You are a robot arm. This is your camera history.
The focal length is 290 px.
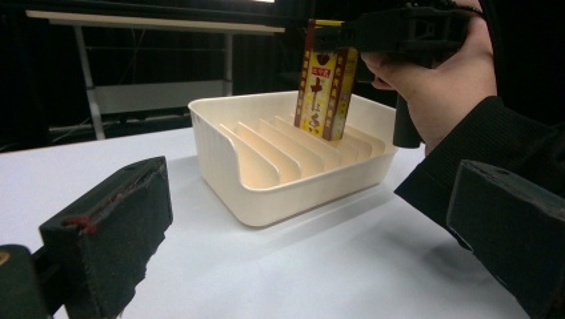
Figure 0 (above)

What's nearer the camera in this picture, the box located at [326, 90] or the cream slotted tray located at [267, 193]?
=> The cream slotted tray.
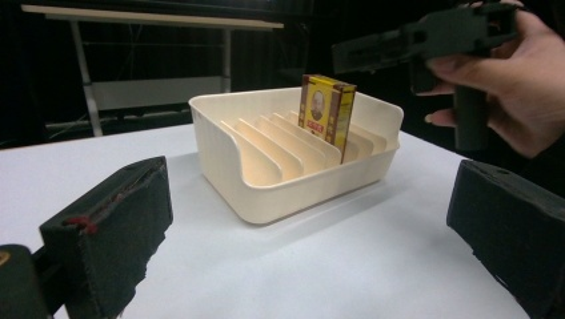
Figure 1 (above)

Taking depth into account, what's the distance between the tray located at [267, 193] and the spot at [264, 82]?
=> 248.0 cm.
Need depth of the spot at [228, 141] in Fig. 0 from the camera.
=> 24.1 cm.
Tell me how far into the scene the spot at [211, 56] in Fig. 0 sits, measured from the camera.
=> 205.2 cm.
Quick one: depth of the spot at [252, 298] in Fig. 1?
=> 21.0 cm.
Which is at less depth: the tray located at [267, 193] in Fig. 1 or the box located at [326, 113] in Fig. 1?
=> The tray.
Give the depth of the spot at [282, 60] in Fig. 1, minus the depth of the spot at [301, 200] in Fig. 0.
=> 229.1 cm.
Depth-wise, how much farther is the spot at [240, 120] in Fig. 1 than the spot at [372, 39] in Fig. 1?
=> 12.6 cm.
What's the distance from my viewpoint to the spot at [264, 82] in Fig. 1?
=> 261.8 cm.
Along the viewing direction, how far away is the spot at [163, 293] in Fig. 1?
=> 20.7 cm.
